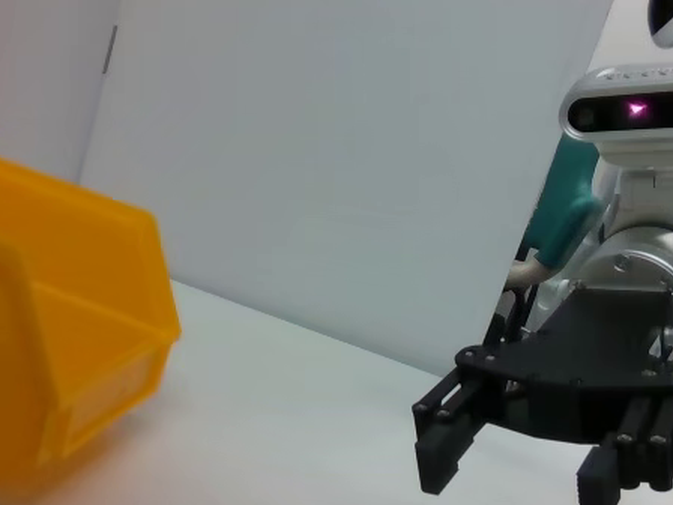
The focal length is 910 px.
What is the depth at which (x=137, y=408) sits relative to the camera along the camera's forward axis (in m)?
0.547

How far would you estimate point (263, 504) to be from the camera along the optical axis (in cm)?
48.4

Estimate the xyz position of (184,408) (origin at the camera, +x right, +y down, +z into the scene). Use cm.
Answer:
(-9.6, 9.8, 56.8)

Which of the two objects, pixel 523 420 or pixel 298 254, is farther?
pixel 298 254

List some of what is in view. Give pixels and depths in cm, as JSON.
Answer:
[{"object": "yellow trash can", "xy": [6, 317], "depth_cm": 38.7}]

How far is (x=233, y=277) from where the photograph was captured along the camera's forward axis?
0.836 m

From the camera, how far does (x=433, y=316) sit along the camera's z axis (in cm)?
81.2

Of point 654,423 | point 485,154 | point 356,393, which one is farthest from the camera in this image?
point 485,154

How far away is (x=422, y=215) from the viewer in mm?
801

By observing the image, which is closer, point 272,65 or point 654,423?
point 654,423

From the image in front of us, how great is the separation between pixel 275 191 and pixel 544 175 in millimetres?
232

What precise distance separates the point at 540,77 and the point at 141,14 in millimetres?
349

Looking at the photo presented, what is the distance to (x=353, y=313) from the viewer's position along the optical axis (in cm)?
82.2

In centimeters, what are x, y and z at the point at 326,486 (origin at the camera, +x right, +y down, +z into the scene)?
(-0.6, 13.5, 52.7)

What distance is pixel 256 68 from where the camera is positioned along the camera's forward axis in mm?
806

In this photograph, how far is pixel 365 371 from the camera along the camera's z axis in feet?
2.460

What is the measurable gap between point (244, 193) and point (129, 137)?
118mm

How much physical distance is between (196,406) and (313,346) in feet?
0.666
